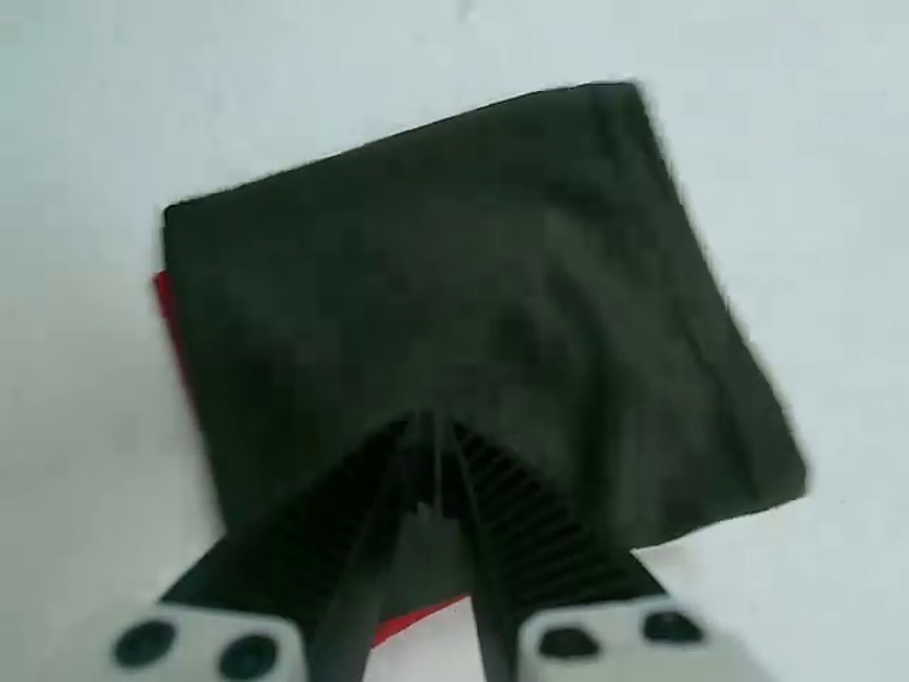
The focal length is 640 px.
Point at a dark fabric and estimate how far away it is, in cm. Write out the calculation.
Position in the image: (493, 269)
Endpoints: (205, 439), (712, 281)
Size in pixels = √((712 − 205)² + (439 − 281)²) = 531 px
Actual size ≈ 19.5 cm
Distance = focal length × actual size ÷ size in pixels = 640 × 19.5 ÷ 531 = 23.5 cm
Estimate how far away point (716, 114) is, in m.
0.257
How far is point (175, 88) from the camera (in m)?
0.253
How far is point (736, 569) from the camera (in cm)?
23.2
